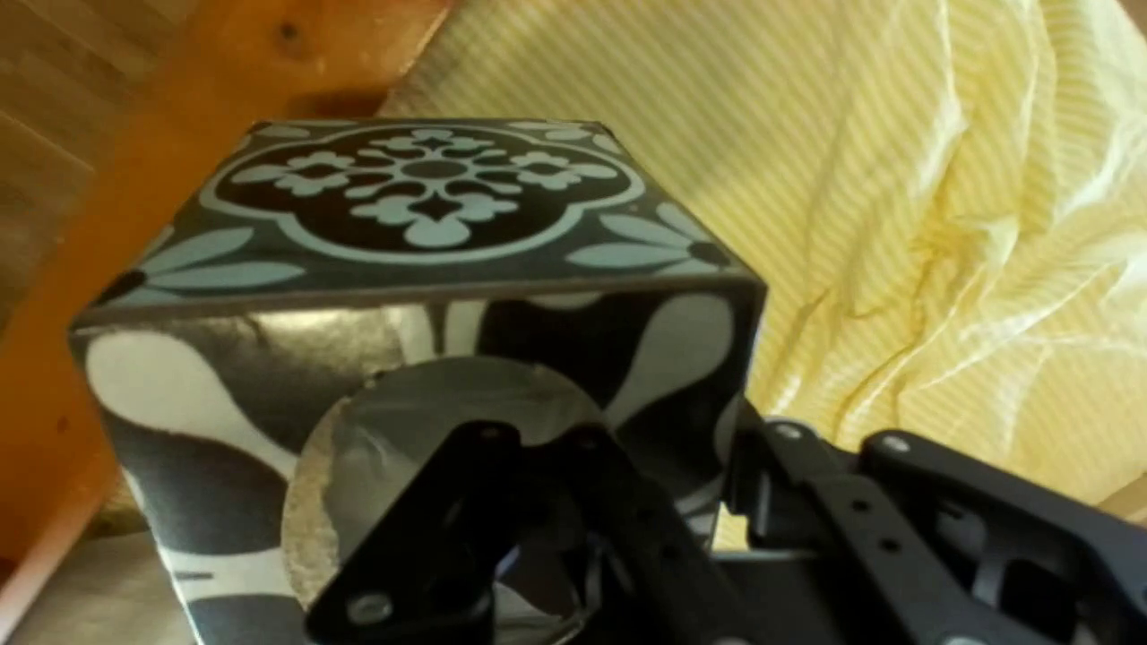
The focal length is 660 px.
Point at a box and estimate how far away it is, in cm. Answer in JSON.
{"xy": [400, 265], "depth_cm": 11.9}
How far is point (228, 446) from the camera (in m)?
0.118
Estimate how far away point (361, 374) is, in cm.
11.6
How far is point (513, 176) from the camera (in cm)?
16.9
